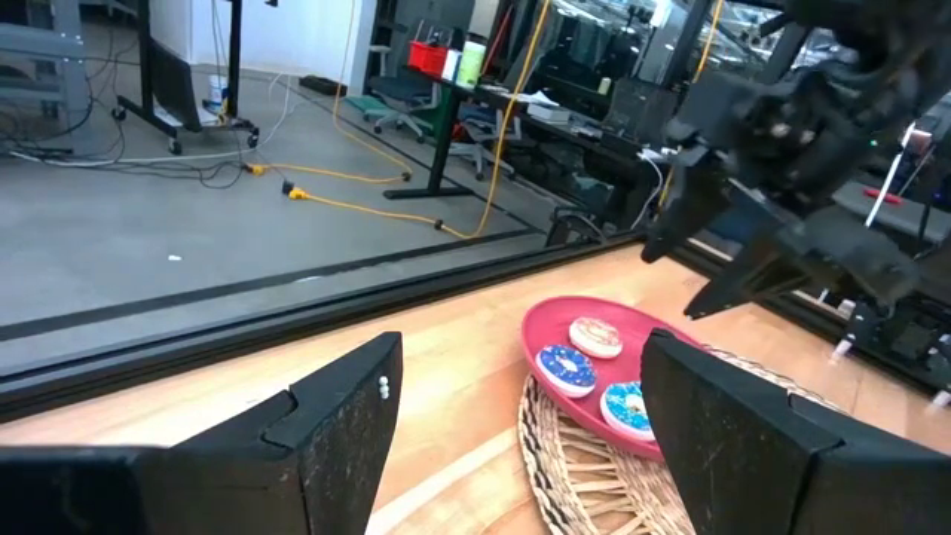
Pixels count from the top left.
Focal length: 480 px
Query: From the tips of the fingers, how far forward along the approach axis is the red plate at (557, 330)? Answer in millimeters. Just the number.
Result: 303
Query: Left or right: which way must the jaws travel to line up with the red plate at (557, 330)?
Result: right
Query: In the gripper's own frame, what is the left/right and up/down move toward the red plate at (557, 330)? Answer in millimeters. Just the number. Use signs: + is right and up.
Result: [61, -146]
